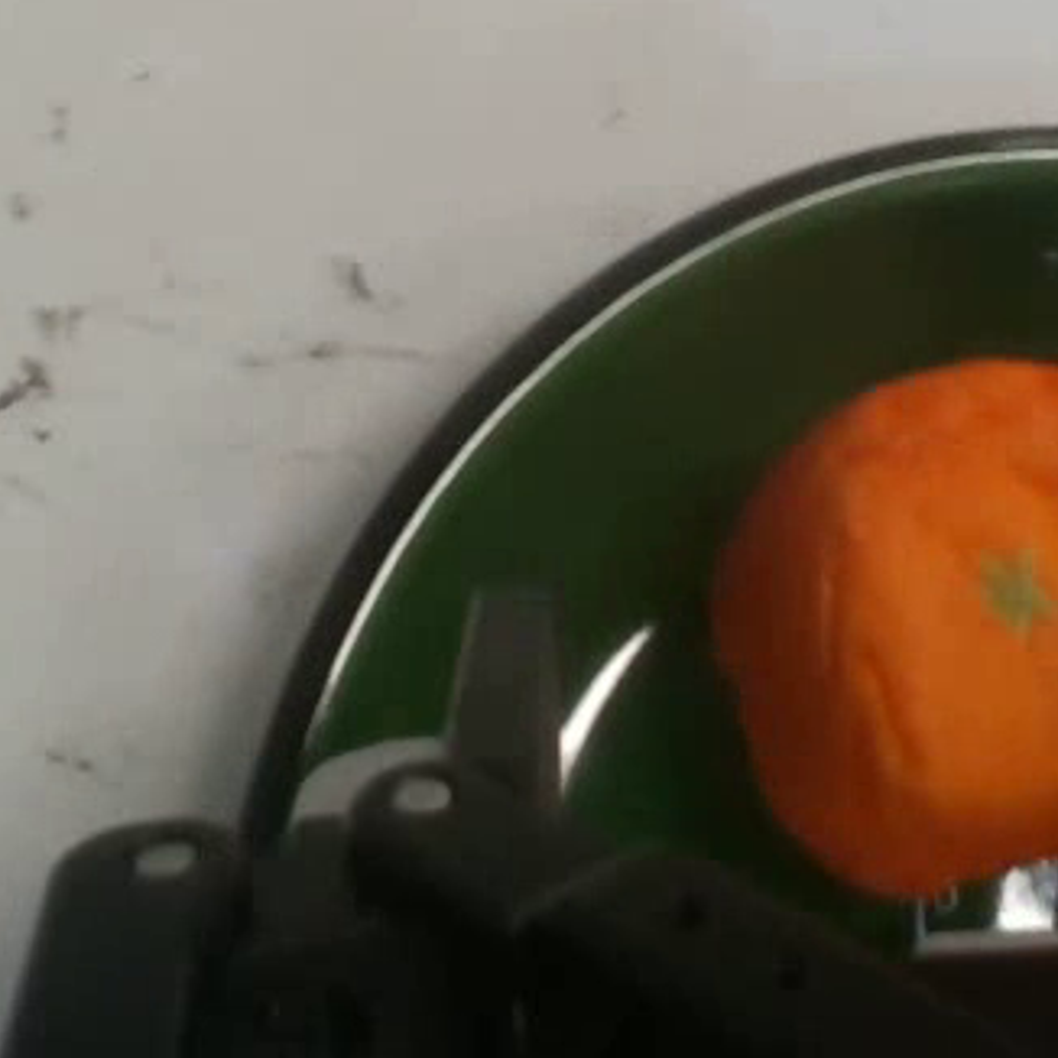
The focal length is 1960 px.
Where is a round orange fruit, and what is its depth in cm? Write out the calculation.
Location: (978, 611)
Edges: (899, 379), (1038, 863)
Apparent size = √((1038 - 899)² + (863 - 379)²) = 504 px
Actual size ≈ 5.9 cm
Distance from the camera = focal length · actual size / apparent size = 1960 · 5.9 / 504 = 22.9 cm
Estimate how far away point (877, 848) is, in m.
0.232
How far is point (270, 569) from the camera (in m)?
0.264
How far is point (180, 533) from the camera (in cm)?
26.3
